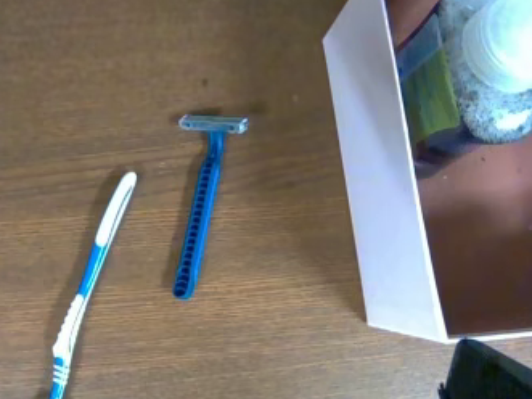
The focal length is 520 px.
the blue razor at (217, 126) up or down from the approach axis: down
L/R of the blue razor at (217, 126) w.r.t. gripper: right
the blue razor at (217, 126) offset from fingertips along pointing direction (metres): 0.24
